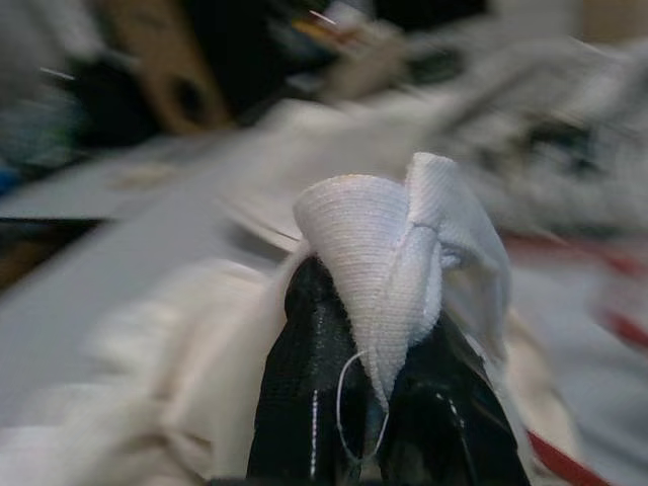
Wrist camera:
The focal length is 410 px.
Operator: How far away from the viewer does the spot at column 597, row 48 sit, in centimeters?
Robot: 40.2 cm
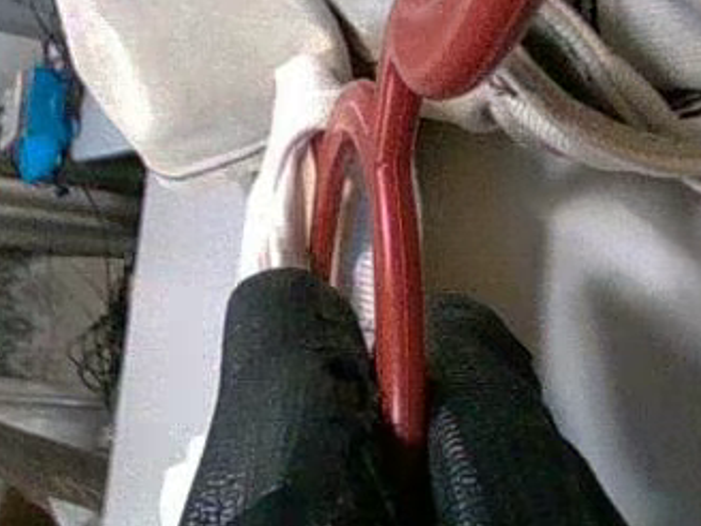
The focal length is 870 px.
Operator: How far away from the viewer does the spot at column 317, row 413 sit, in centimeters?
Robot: 6.6 cm
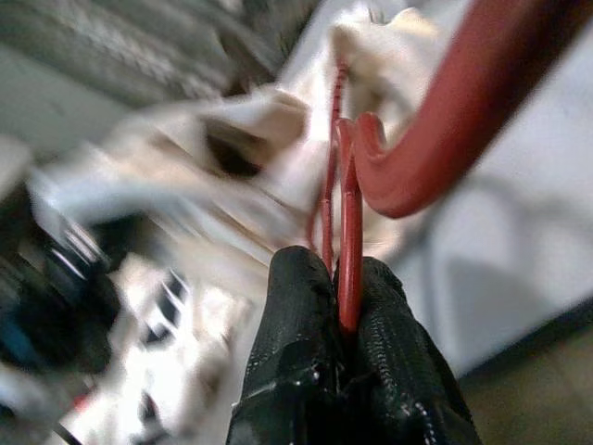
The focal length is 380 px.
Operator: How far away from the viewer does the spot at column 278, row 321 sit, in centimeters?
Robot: 6.4 cm
